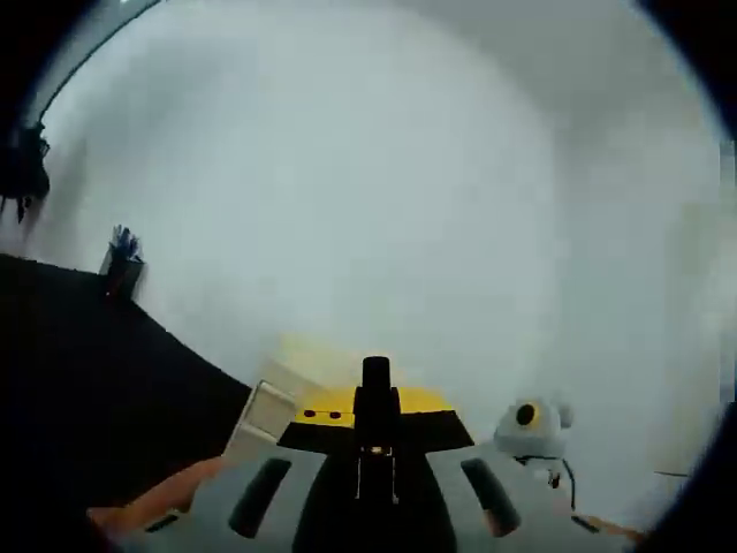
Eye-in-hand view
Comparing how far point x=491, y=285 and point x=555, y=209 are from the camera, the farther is point x=555, y=209.
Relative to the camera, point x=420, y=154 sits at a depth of 56.5 cm.
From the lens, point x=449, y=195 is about 58.0 cm away.
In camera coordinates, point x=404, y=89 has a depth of 57.8 cm.
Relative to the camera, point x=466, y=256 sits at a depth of 58.1 cm.
